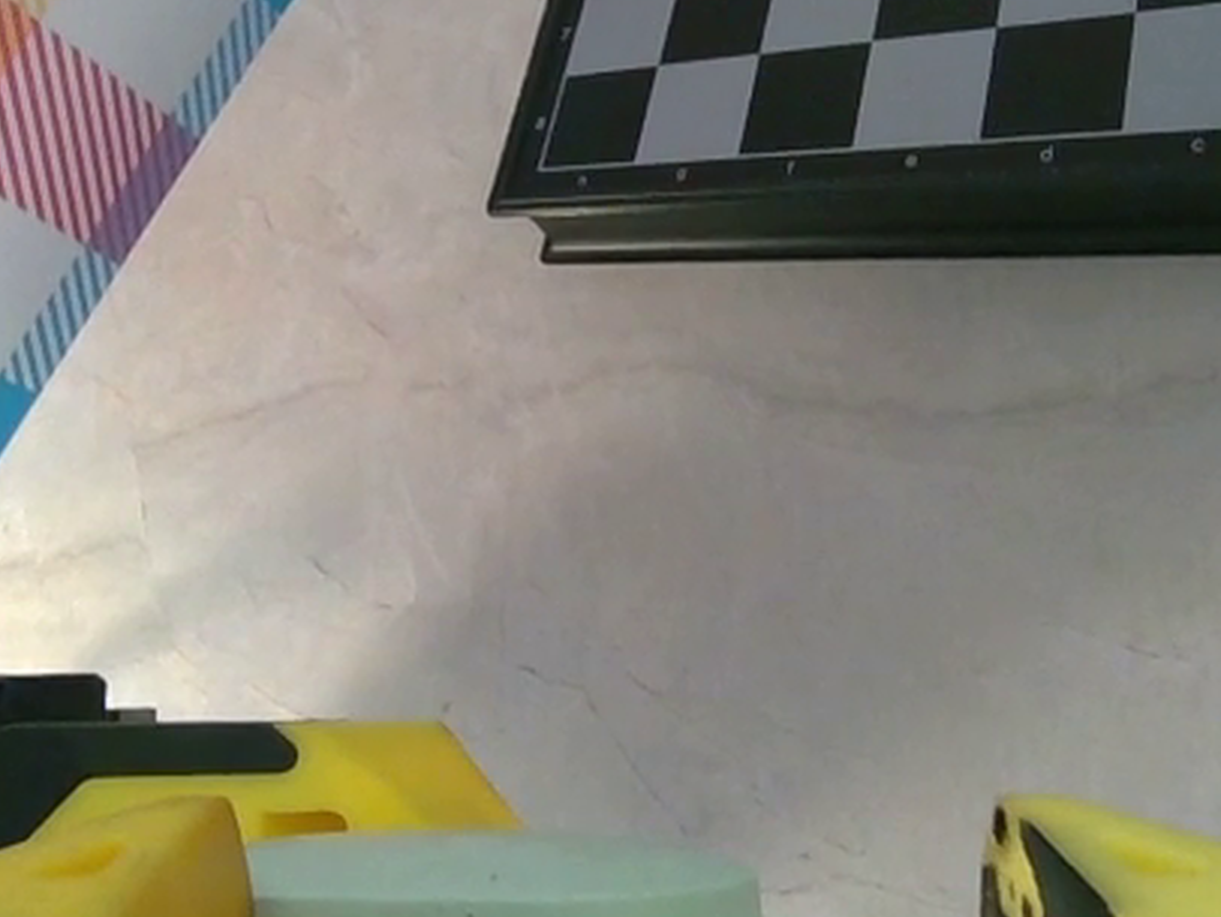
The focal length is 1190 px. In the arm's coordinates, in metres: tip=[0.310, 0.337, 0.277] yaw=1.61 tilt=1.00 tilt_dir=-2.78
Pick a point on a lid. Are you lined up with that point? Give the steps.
Lid: pixel (503, 915)
Spot straight below the gripper: (638, 864)
Gap right in the picture ≈ -0.009 m
Gap up in the picture ≈ -0.004 m
Picture right, in the arm's axes = (cos(yaw), sin(yaw)) = (cos(1.61), sin(1.61)) = (-0.039, 0.999)
Picture up, in the arm's axes = (-sin(yaw), cos(yaw)) = (-0.999, -0.039)
Move = gap right × picture right + gap up × picture up = -0.009 × (-0.039, 0.999) + (-0.004) × (-0.999, -0.039) = (0.004, -0.009) m
Target = tip + move = (0.310, 0.337) + (0.004, -0.009) = (0.314, 0.328) m
Distance to move = √(0.004² + (-0.009)²) = 0.010 m
Lined up (within 0.02 m)? 0.010 < 0.02, so yes
